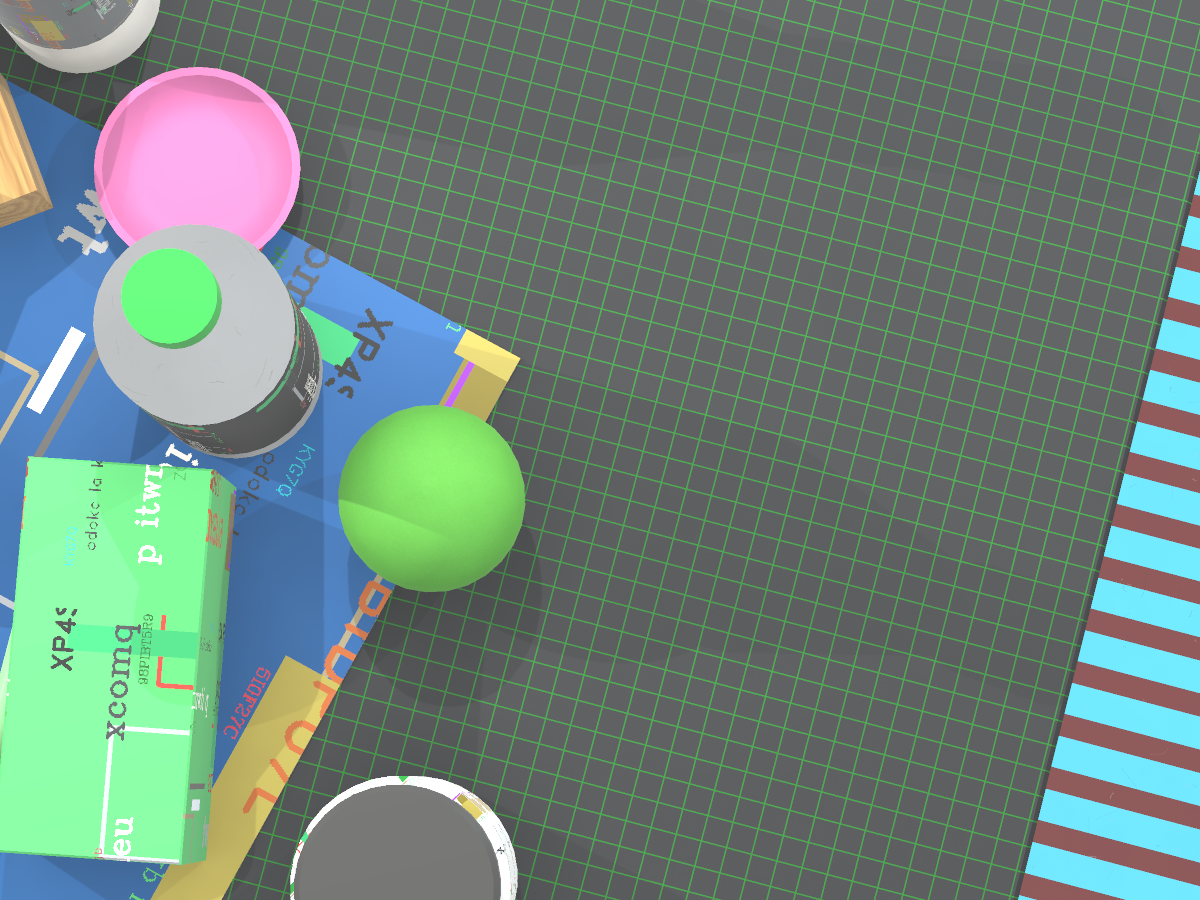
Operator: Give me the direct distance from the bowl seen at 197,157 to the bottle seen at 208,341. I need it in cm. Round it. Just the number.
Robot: 18
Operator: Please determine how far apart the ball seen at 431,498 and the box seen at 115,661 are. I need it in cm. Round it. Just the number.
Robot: 12
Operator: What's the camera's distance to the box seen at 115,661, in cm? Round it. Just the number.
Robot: 111
